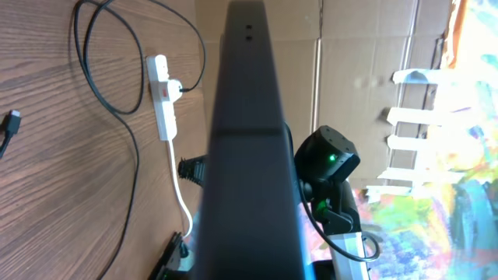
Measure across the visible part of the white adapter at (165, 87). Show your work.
Physical size ≈ 20.5 cm
Endpoints: (160, 54), (174, 136)
Apparent size = √((174 - 160)² + (136 - 54)²) = 83 px
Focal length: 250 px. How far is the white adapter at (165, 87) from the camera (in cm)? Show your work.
Depth = focal length · physical size / apparent size = 250 · 20.5 / 83 = 61.7 cm
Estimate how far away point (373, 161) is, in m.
1.003
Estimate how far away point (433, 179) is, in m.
1.012
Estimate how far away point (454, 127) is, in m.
0.933
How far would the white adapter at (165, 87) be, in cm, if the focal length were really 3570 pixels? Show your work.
Depth = focal length · physical size / apparent size = 3570 · 20.5 / 83 = 881.7 cm
